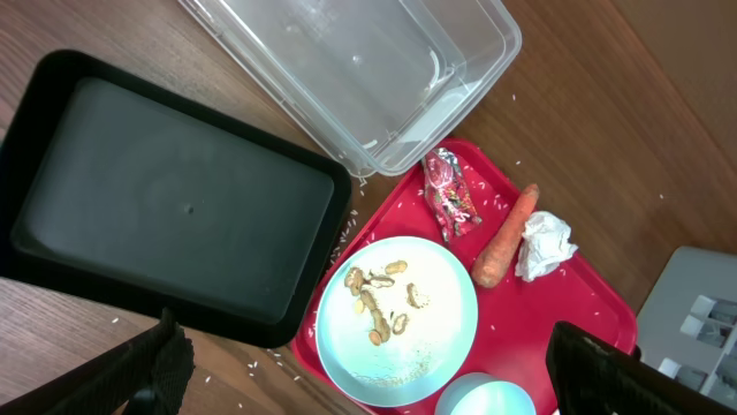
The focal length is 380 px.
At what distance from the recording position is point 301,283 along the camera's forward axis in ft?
1.257

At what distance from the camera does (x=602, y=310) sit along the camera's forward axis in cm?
49.9

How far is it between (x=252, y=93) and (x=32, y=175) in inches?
7.87

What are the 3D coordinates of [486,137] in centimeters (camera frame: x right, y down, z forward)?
(13.9, -8.4, 44.3)

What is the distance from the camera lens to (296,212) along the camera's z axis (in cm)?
38.1

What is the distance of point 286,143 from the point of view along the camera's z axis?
0.362 m

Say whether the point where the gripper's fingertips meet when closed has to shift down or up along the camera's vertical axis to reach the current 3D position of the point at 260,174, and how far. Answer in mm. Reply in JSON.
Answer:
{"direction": "up", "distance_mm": 67}

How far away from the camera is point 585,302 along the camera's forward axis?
1.610 ft

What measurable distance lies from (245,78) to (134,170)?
0.438 ft

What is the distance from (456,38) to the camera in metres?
0.396

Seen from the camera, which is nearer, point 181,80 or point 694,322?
point 181,80

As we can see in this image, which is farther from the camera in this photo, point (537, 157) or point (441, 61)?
point (537, 157)

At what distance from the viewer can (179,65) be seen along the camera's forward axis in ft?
1.138

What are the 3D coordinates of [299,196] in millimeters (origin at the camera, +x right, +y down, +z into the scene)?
(-70, -12, 381)

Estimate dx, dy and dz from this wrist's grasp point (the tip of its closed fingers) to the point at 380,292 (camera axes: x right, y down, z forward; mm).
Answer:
(13, 57, 309)

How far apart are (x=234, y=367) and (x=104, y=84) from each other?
0.292 metres

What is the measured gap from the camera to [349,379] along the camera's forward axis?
39.7cm

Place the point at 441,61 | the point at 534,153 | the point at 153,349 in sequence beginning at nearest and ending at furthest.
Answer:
the point at 153,349, the point at 441,61, the point at 534,153

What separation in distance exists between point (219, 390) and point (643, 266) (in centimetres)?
56.6

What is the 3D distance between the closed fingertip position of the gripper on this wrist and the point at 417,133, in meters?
0.279

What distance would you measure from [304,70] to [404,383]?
354 millimetres

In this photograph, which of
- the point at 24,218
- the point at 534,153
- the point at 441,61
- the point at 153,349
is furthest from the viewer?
the point at 534,153

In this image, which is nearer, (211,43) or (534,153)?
(211,43)

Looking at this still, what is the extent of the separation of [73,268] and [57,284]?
0.058 ft

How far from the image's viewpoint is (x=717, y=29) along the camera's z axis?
0.539 metres

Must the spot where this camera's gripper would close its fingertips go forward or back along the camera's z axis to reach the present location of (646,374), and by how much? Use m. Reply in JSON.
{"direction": "back", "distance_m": 0.030}

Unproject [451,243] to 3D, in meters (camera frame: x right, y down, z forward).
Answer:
(0.095, 0.041, 0.431)
